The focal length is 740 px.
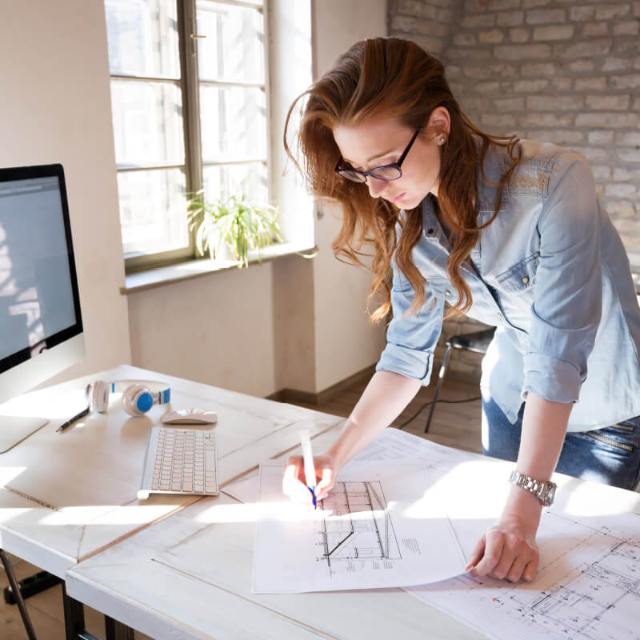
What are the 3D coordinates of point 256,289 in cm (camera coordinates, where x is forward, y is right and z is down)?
(365, -31, -15)

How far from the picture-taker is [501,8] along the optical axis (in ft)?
12.8

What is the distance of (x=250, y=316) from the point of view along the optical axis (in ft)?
11.9

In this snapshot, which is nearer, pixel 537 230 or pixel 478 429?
pixel 537 230

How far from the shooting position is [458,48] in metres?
4.08

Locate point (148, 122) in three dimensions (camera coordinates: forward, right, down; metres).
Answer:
(3.12, -0.73, -0.84)

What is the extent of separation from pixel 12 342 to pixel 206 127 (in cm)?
217

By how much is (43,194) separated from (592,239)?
1068 mm

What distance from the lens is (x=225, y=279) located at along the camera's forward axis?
343 cm

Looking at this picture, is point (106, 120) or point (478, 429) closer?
point (106, 120)

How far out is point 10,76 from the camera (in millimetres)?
2275

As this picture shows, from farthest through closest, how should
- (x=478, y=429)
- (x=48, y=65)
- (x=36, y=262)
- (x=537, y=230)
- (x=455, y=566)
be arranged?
1. (x=478, y=429)
2. (x=48, y=65)
3. (x=36, y=262)
4. (x=537, y=230)
5. (x=455, y=566)

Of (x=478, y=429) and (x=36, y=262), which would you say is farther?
(x=478, y=429)

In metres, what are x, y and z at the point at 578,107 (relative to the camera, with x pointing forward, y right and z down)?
(3.81, 1.33, -1.10)

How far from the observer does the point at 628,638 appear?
861 mm

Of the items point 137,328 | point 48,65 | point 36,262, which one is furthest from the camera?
point 137,328

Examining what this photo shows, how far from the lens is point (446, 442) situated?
11.3 ft

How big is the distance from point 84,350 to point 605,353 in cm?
111

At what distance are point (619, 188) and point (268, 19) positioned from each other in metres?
1.95

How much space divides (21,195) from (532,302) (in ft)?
3.25

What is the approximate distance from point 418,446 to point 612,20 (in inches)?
120

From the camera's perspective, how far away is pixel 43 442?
57.6 inches

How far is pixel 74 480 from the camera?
1.29m
